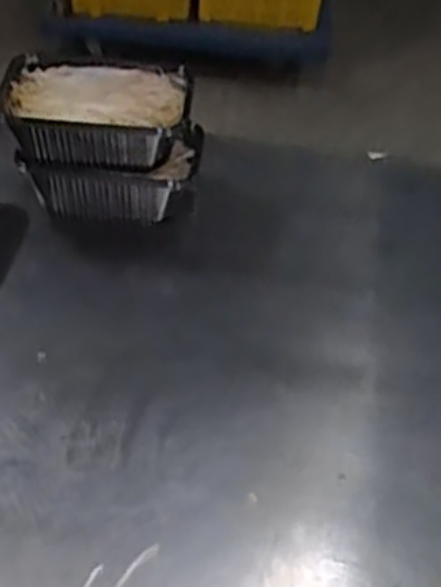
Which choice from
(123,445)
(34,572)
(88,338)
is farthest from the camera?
(88,338)

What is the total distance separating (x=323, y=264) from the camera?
92.4 cm

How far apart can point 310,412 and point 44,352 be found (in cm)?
24.0

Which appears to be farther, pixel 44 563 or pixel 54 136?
pixel 54 136

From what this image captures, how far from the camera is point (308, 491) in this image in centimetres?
69.7

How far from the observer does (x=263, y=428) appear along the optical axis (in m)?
0.75

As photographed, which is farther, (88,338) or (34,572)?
(88,338)

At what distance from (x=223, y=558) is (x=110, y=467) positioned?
4.84 inches

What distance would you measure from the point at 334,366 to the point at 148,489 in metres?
0.23

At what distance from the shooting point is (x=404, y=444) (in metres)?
0.75

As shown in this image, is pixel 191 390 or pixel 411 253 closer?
pixel 191 390

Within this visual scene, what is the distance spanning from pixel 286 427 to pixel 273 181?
35.4 cm

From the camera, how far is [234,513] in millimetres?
676

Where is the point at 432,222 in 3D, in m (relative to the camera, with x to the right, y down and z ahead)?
(0.230, -0.076, 0.993)

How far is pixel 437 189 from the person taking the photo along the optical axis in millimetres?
1038

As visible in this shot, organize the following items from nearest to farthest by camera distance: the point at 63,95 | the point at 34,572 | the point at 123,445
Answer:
the point at 34,572 → the point at 123,445 → the point at 63,95

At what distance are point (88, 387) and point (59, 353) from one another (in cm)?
4.9

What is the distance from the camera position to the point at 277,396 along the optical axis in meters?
0.78

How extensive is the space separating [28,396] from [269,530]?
23.5cm

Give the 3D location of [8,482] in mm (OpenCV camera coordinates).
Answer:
(-164, 146, 681)

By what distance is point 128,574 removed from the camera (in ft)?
2.05

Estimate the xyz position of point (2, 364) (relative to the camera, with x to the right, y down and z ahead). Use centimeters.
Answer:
(-19.1, 6.2, 77.6)

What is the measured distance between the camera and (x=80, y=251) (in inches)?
35.78
